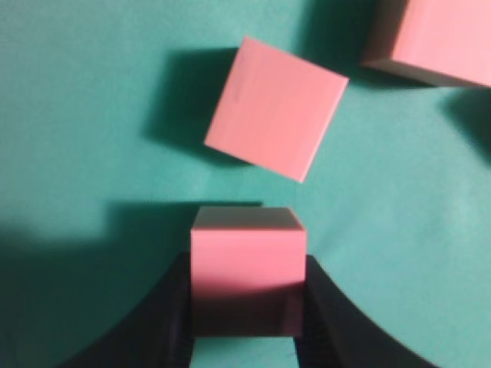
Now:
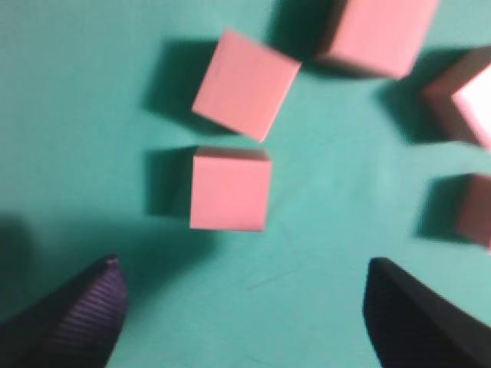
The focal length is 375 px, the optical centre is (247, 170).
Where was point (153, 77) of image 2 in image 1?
[155, 99]
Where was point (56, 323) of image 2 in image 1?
on the gripper
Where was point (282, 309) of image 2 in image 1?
out of view
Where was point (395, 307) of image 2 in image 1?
on the gripper
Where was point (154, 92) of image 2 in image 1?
[158, 117]
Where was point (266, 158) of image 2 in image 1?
moved
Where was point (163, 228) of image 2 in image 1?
hidden
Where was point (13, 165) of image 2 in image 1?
out of view
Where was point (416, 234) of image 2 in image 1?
out of view
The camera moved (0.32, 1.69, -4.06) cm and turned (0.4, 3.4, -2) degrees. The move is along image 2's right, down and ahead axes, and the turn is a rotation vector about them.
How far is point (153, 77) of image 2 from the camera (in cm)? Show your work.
Same point in image 1: (155, 99)
Lens distortion: small
Without the rotation = (155, 99) rotated by (-0.4, -3.4, 2) degrees = (134, 97)
Parallax in y = 97 - 77 = 20 px
Pixels from centre = 97 - 170 = -73 px
Depth = (focal length × move down - pixels from centre × move ahead) / parallax = (375 × 1.69 - (-73) × (-4.06)) / 20 = (633.75 - 296.38) / 20 = 337.37 / 20 = 16.9 cm
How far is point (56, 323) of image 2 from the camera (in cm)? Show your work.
Same point in image 1: it moves with the camera, so can't triangulate
Depth by eye ≈ 7.8 cm
